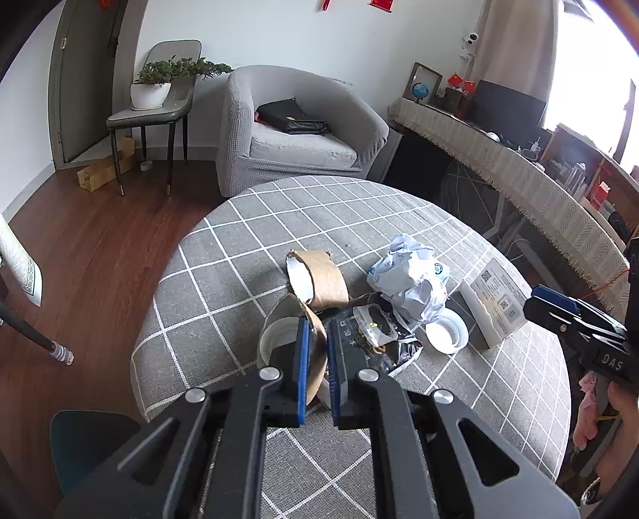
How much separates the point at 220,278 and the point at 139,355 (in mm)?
79

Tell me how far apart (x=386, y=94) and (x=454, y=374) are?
1693 mm

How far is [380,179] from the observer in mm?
1505

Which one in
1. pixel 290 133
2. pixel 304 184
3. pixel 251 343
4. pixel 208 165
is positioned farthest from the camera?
pixel 208 165

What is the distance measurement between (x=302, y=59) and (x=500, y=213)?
136.2cm

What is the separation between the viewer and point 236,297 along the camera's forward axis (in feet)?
0.517

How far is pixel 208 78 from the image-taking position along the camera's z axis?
0.989m

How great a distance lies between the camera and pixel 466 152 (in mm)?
880

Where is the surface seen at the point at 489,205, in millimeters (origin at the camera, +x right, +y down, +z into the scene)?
(1023, -357, 1173)

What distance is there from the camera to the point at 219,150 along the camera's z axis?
3.132 ft

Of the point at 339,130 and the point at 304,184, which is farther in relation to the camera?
the point at 339,130

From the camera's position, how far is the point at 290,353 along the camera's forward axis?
88mm

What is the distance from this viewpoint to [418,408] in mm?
65

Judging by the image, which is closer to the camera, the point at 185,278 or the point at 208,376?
the point at 208,376

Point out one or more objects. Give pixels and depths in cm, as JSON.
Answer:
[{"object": "crumpled white-and-blue wrapper", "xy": [411, 280], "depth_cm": 14.2}, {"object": "round checked table", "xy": [248, 256], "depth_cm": 18.7}, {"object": "black foil packet", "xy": [372, 331], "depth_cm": 13.8}, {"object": "white lid", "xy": [447, 335], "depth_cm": 18.0}]

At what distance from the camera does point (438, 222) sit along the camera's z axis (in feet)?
1.111

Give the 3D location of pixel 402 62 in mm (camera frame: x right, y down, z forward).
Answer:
(551, -1316, 1114)

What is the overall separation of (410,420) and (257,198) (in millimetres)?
241
